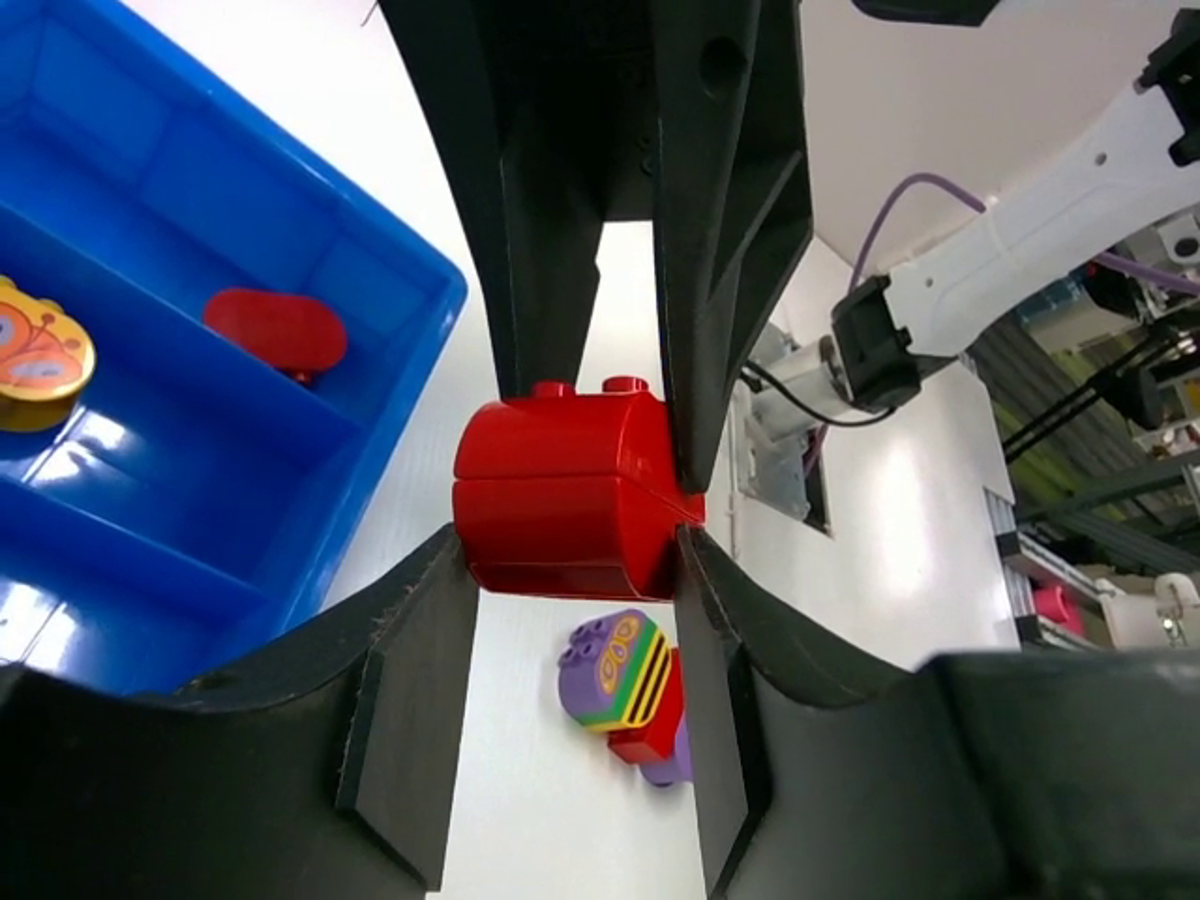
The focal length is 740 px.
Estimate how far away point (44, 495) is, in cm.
22.8
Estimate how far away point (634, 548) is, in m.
0.127
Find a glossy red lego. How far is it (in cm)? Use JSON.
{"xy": [565, 494], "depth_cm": 12.4}
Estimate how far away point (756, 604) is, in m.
0.099
